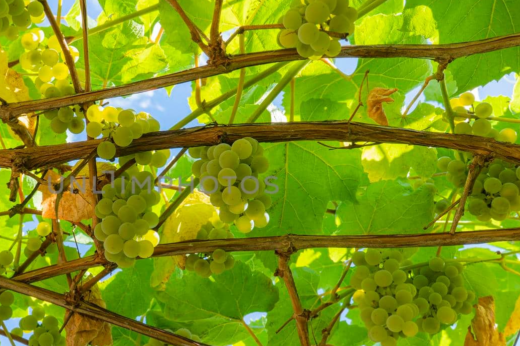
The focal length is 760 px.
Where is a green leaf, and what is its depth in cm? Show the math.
Location: (308, 185)
Edge pixels: (260, 232), (354, 150)
Size in the image = √((354 - 260)² + (232 - 150)²) = 125 px
True size ≈ 15.5 cm
Distance = focal length · true size / size in the image = 760 · 15.5 / 125 = 94.2 cm
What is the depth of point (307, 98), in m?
0.976
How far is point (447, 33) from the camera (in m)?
0.894
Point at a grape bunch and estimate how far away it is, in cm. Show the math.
Location: (407, 295)
Edge pixels: (351, 285), (474, 300)
Size in the image = √((474 - 351)² + (300 - 285)²) = 124 px
True size ≈ 12.8 cm
Distance = focal length · true size / size in the image = 760 · 12.8 / 124 = 78.5 cm
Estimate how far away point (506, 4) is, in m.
0.876
